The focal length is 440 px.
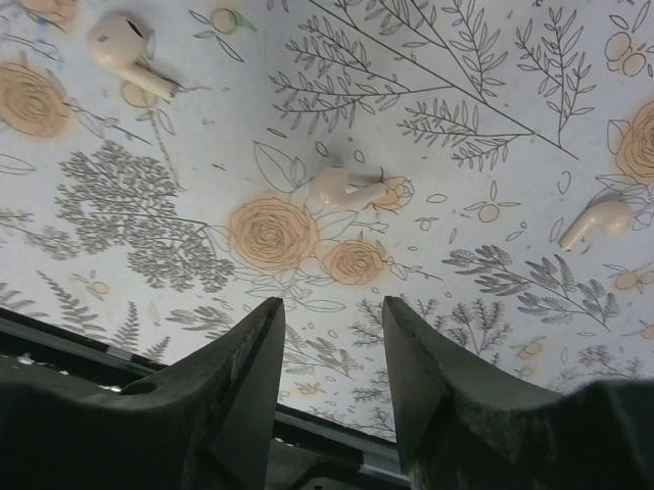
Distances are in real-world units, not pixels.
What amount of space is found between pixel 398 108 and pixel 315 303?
4.11 inches

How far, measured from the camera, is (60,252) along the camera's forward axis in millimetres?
205

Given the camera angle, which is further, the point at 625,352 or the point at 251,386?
the point at 625,352

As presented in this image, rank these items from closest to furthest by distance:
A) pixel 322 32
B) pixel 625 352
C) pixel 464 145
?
pixel 322 32
pixel 464 145
pixel 625 352

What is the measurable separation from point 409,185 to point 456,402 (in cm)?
13.5

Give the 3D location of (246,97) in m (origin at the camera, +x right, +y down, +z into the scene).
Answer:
(-0.030, -0.055, 0.166)

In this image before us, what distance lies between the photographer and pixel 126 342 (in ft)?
0.78

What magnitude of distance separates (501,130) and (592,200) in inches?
2.30

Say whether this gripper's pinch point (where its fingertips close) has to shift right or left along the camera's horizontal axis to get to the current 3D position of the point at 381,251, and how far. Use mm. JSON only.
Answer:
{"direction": "right", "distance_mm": 24}

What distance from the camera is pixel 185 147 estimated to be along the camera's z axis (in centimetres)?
17.7

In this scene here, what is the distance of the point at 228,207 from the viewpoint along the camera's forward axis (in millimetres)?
193

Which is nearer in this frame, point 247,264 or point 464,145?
point 464,145

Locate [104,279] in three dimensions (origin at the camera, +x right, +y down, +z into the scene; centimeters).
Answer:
(-10.7, 1.7, 21.4)

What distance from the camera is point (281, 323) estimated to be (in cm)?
13.6

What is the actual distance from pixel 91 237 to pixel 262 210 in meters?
0.08

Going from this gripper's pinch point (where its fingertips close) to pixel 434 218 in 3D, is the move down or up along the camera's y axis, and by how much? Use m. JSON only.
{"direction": "up", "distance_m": 0.032}

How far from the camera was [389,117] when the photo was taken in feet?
0.56

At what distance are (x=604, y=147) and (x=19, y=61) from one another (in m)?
0.23

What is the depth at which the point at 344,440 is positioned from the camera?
0.30 metres

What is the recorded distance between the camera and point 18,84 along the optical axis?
0.16 meters

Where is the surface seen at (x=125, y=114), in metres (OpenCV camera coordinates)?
(-0.077, -0.050, 0.169)

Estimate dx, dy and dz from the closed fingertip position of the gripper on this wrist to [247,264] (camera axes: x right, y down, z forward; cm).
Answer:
(-4.0, -1.1, 6.2)

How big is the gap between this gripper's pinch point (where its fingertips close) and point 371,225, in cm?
6.1

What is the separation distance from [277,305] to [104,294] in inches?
5.13

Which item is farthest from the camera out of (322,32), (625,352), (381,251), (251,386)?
(625,352)

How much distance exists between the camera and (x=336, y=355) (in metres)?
0.25

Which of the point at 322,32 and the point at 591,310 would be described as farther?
the point at 591,310
